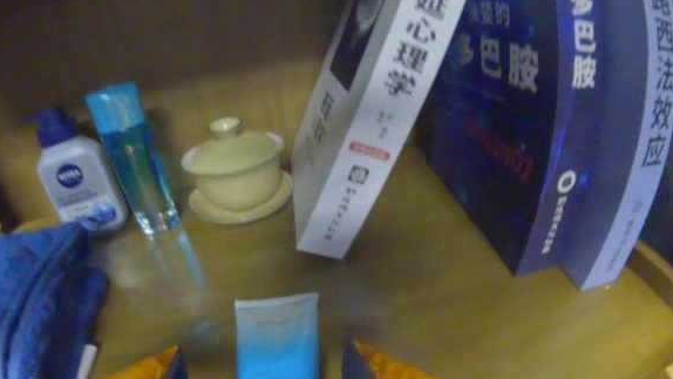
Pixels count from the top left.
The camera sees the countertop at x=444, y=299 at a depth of 20.7 centimetres.
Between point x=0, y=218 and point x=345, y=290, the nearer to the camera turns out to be point x=345, y=290.
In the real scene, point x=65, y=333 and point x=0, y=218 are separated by 27.0 centimetres, point to point.
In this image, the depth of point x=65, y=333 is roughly 15.6 centimetres.
